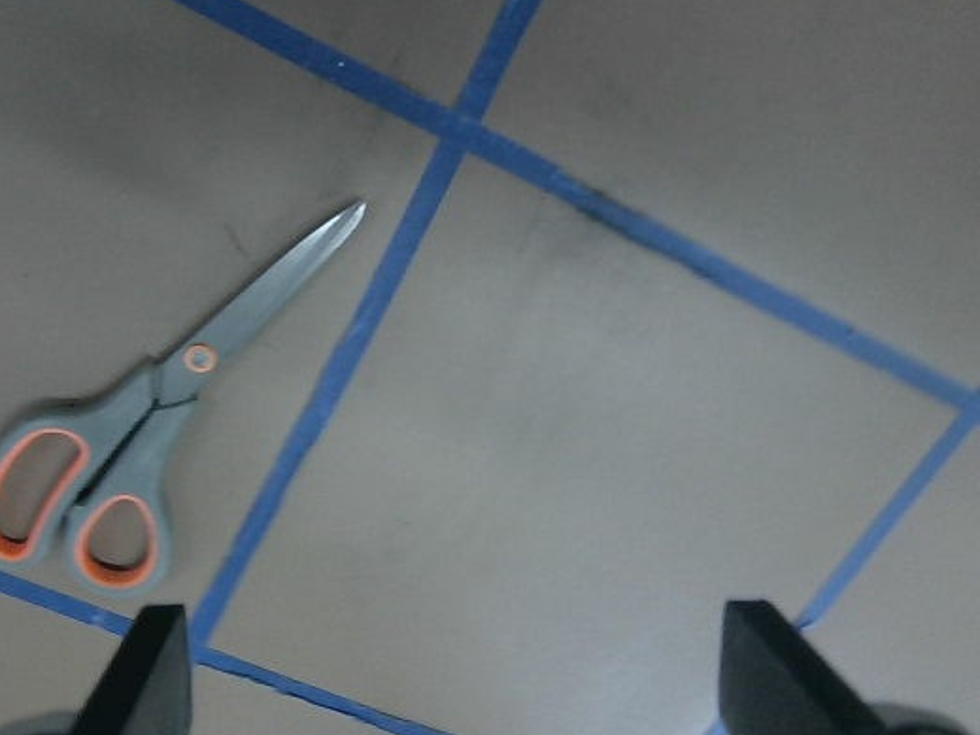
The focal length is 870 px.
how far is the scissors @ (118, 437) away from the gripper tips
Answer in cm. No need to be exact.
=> approx. 19 cm
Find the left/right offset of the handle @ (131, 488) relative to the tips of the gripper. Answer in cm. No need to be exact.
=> left by 10 cm
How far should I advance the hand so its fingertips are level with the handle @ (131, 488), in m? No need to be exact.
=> approx. 0.16 m
